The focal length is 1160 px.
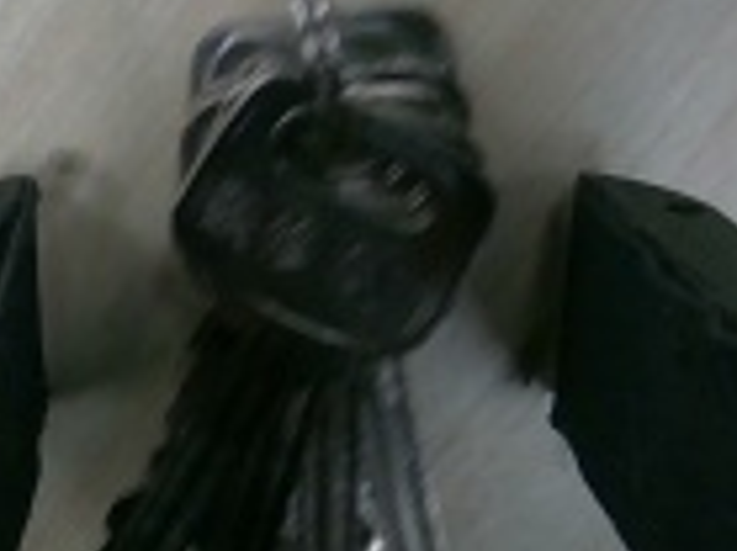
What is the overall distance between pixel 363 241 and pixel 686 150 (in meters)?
0.039

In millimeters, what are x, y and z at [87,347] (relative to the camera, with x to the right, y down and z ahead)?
(-26, 7, 105)

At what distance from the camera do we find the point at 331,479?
0.094 metres

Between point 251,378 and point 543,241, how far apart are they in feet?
0.105

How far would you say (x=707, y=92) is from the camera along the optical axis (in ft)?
0.346

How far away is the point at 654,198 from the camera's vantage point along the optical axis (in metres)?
0.090

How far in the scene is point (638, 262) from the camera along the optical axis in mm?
83

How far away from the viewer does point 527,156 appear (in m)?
0.105

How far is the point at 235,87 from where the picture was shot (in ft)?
0.275

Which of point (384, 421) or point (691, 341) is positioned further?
point (384, 421)

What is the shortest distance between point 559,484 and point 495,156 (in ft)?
0.110

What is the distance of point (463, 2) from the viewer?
10.0 cm

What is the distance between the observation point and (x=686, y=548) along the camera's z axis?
0.079 m

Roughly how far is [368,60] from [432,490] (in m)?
0.046

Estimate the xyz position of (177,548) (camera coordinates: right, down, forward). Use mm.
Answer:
(-16, 22, 95)

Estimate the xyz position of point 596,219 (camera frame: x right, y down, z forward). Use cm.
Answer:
(1.7, -0.4, 8.9)

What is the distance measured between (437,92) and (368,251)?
13 millimetres

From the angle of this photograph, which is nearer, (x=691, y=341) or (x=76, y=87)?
(x=691, y=341)

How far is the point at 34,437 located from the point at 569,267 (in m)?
0.046

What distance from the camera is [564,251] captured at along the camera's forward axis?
108 mm
